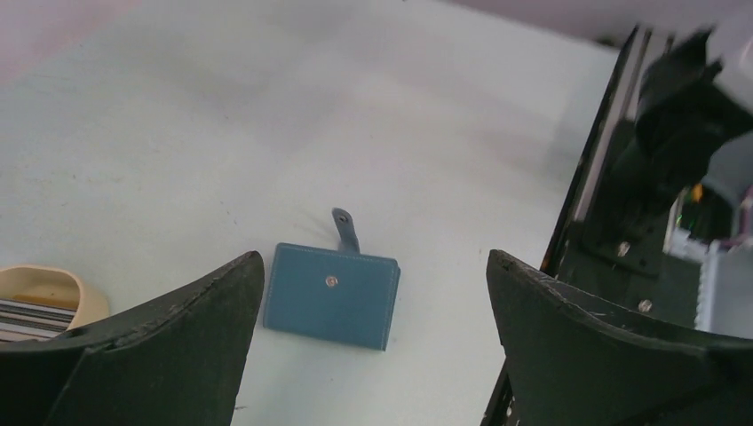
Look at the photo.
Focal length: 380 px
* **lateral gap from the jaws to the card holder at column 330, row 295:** 0.04 m to the left
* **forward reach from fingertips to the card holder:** 0.07 m
